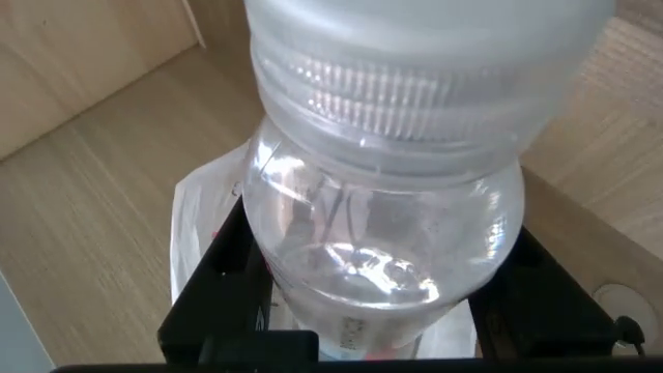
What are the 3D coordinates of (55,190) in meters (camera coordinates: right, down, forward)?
(-0.313, 0.003, 0.383)

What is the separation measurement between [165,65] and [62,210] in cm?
22.9

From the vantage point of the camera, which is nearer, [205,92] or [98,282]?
[98,282]

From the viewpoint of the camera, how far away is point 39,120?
0.408 m

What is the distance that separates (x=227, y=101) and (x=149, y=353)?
0.302 m

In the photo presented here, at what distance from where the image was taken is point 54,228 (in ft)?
1.191

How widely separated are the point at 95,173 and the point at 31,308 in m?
0.150

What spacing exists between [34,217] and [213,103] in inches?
9.27

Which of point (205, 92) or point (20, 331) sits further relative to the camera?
point (205, 92)

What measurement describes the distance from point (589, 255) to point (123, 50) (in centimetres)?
60.3

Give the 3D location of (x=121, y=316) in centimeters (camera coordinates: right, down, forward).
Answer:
(-20.2, 12.6, 32.6)

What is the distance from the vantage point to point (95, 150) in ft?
1.337

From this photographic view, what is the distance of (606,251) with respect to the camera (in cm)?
36.5

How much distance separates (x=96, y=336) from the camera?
1.044ft

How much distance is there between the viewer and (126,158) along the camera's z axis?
0.404m

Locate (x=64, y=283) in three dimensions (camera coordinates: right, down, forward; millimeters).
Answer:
(-267, 97, 338)

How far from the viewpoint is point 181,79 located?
1.512 ft

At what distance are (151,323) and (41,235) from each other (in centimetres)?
16.2

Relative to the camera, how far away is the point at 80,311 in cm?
32.7

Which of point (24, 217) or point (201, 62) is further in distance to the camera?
point (201, 62)

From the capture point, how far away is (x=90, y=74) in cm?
41.7
